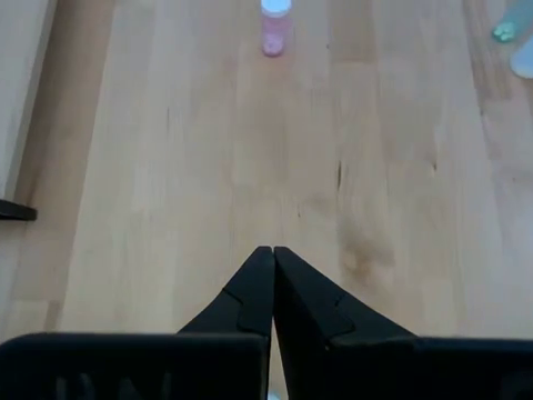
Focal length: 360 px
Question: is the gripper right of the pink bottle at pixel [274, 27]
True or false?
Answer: false

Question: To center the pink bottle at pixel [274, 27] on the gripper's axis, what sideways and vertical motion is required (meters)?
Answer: 0.022 metres to the right, 0.096 metres up

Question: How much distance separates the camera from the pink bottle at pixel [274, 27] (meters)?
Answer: about 0.334 metres

